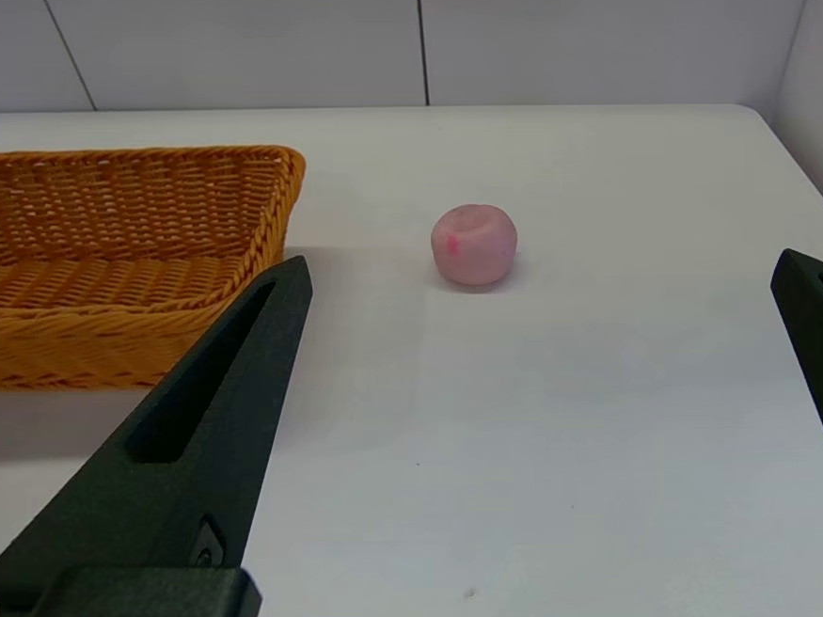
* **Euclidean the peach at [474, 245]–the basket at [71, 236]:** 31 cm
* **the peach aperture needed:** 6 cm
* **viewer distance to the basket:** 45 cm
